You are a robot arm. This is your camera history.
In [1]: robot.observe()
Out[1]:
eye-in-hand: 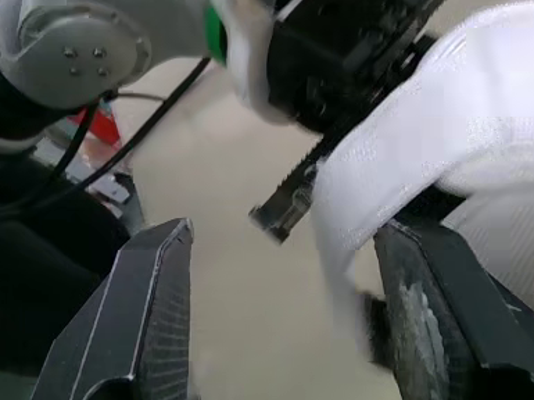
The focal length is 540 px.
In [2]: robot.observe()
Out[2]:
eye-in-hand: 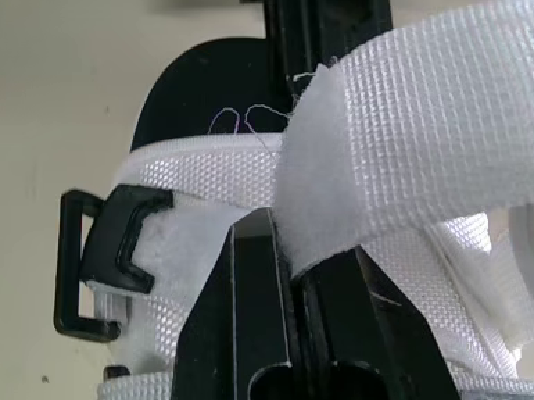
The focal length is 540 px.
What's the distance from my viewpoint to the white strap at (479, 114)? 0.065 meters
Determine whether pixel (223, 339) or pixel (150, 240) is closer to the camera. pixel (223, 339)
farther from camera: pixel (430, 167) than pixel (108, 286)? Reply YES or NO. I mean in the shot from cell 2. NO
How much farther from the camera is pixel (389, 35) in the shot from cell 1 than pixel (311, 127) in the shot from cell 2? 0.066 meters
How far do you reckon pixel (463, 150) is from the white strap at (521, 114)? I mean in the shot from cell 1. 0.010 meters
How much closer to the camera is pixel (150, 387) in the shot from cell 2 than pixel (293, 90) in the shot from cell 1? 0.082 meters
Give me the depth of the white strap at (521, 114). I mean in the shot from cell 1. 0.086 meters
